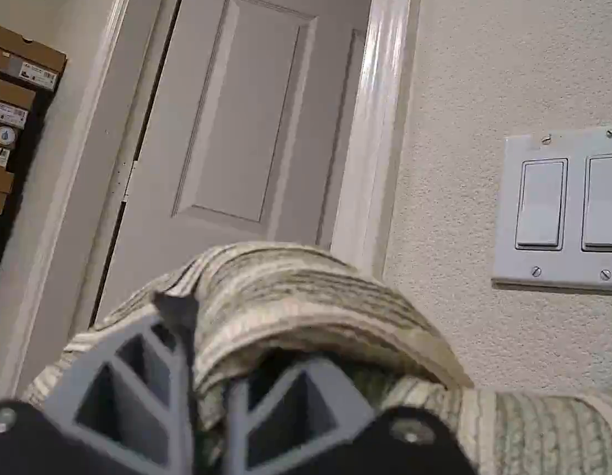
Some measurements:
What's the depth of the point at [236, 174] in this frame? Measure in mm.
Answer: 1258 millimeters
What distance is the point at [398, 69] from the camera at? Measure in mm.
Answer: 513 millimeters
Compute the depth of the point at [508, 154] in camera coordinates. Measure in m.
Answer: 0.430 meters
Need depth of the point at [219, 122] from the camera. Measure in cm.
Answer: 125.1 centimeters
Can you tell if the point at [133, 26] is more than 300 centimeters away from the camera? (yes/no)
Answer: No
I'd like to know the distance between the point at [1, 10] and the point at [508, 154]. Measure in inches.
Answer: 63.2 inches
